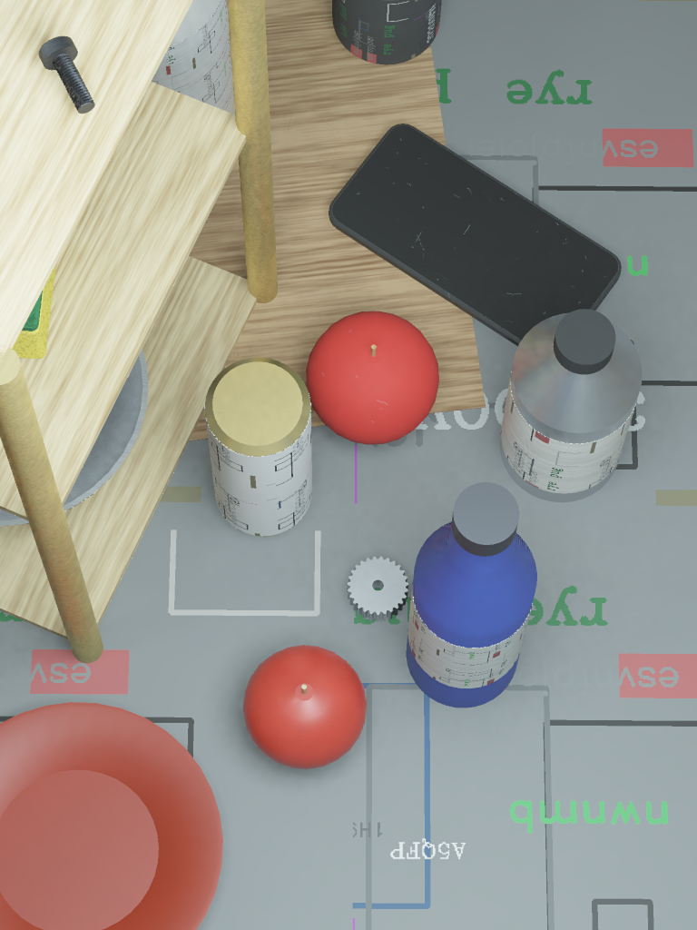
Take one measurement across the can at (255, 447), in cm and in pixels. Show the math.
Actual size ≈ 5.1 cm
Edges: (209, 448), (310, 446)
Size in pixels = √((310 − 209)² + (448 − 446)²) = 101 px
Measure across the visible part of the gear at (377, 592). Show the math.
Actual size ≈ 3.3 cm
Edges: (377, 559), (377, 621)
Size in pixels = 621 − 559 = 62 px
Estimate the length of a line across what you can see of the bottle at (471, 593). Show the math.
Actual size ≈ 5.8 cm
Edges: (413, 581), (530, 607)
Size in pixels = √((530 − 413)² + (607 − 581)²) = 120 px
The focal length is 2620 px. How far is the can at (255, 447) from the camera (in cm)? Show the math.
Distance from the camera = focal length × actual size ÷ size in pixels = 2620 × 5.1 ÷ 101 = 132.3 cm
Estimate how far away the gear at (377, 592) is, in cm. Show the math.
Distance from the camera = focal length × actual size ÷ size in pixels = 2620 × 3.3 ÷ 62 = 139.5 cm
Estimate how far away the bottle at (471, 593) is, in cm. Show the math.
Distance from the camera = focal length × actual size ÷ size in pixels = 2620 × 5.8 ÷ 120 = 126.6 cm
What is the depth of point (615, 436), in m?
1.357
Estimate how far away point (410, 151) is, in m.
1.494
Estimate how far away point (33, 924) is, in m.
1.347
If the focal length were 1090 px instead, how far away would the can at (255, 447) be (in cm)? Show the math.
Distance from the camera = focal length × actual size ÷ size in pixels = 1090 × 5.1 ÷ 101 = 55.0 cm
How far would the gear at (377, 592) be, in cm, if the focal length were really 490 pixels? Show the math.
Distance from the camera = focal length × actual size ÷ size in pixels = 490 × 3.3 ÷ 62 = 26.1 cm
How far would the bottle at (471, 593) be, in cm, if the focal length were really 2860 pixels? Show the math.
Distance from the camera = focal length × actual size ÷ size in pixels = 2860 × 5.8 ÷ 120 = 138.2 cm
